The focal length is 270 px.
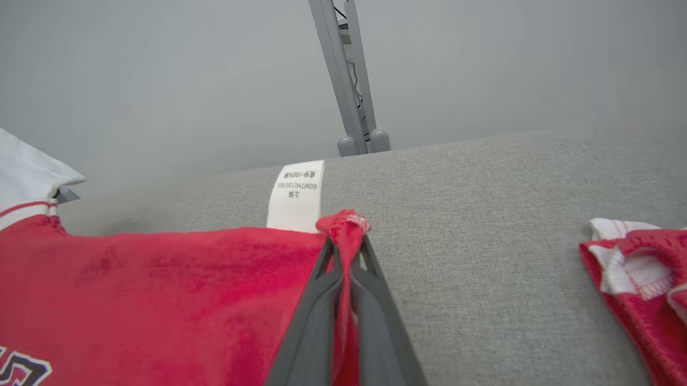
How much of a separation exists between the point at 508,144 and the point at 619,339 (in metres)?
0.20

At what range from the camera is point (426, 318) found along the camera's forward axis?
5.71 inches

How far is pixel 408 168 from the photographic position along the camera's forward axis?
0.27 meters

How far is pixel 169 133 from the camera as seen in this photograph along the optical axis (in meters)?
0.66

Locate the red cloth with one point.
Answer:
(161, 289)

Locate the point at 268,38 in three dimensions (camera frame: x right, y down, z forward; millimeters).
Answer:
(-135, -279, 495)

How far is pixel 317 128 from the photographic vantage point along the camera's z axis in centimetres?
60.6

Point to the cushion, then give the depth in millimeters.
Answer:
(483, 215), 194 millimeters

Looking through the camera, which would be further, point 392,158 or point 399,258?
point 392,158

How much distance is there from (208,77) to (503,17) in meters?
0.55

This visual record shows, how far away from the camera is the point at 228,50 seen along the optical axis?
0.52 meters

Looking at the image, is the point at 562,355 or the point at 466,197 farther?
the point at 466,197

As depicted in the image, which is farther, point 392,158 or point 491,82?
point 491,82

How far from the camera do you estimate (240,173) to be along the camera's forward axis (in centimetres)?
33.9

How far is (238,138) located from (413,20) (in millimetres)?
444

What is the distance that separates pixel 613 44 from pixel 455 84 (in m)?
0.24

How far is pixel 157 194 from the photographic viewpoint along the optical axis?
0.35 m

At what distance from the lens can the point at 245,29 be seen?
1.608 feet

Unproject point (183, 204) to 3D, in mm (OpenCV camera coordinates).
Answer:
(-187, 13, 307)
